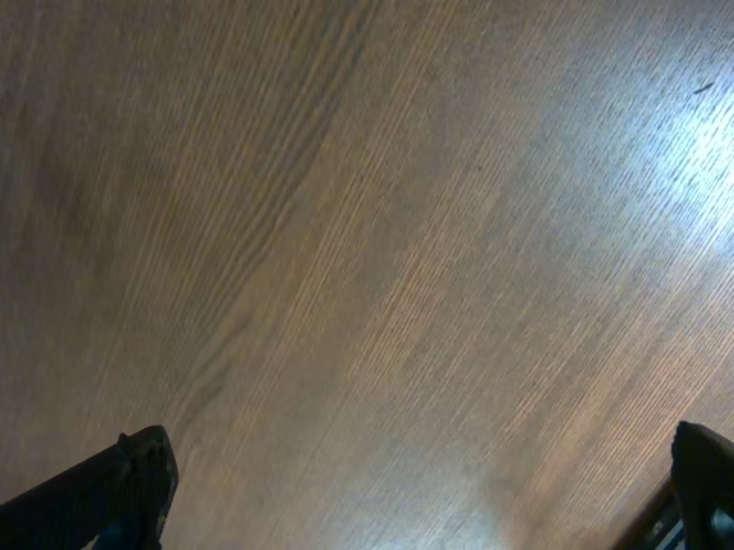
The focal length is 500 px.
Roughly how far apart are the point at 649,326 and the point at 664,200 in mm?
79

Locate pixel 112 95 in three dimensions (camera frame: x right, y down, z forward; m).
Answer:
(-0.132, -0.094, 0.269)

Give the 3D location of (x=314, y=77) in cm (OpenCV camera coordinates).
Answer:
(-2.6, -10.2, 25.8)

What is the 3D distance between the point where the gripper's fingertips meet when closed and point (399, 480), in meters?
0.273

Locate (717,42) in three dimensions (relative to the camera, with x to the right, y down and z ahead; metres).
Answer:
(0.180, -0.120, 0.236)

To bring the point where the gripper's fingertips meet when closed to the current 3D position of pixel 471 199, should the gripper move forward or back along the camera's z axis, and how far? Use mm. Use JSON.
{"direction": "forward", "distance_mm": 179}

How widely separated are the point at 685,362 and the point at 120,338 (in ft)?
1.168

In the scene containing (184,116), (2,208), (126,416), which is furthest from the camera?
(126,416)

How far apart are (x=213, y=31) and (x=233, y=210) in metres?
0.091

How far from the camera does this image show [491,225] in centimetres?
27.8

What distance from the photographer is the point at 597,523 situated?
1.141 ft

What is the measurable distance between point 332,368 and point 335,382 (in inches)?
0.39

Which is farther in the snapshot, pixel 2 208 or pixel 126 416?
pixel 126 416

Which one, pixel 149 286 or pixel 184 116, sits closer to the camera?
pixel 184 116

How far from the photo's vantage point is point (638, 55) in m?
0.241

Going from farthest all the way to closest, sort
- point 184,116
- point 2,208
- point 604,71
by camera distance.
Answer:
point 2,208
point 184,116
point 604,71

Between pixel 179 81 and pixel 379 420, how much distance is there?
0.232 meters

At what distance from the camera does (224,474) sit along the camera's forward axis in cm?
35.1

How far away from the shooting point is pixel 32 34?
0.262 metres

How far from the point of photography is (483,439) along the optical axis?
0.328 m

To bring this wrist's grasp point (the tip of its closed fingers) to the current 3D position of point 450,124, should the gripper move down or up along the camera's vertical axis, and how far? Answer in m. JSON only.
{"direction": "up", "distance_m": 0.115}

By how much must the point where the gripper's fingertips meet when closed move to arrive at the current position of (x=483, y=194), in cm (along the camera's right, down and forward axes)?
(5.7, -7.9, 17.7)

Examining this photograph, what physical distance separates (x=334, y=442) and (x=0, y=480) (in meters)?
0.234

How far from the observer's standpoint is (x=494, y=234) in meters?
0.279

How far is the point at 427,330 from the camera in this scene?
0.994ft

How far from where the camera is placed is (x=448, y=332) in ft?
0.992
